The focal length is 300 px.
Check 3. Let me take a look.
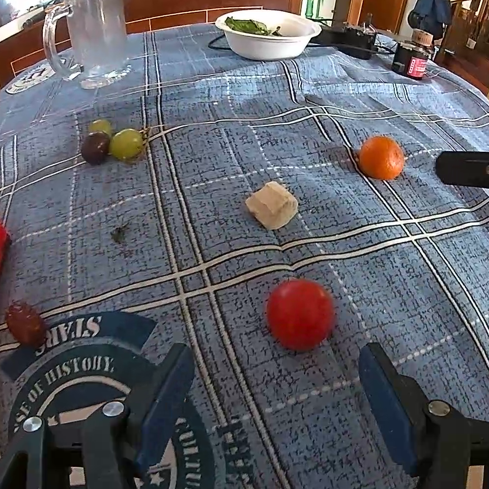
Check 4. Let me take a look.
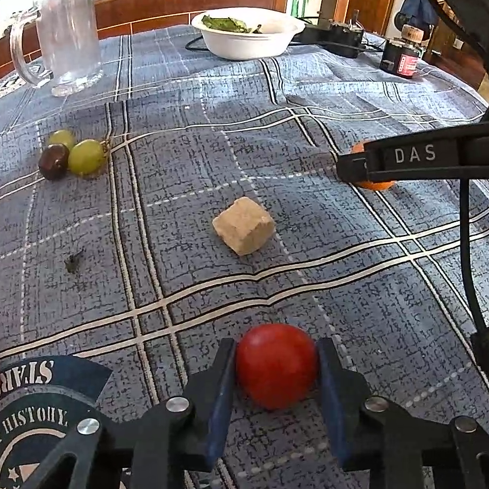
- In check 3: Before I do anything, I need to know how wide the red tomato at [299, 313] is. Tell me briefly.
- 3 cm
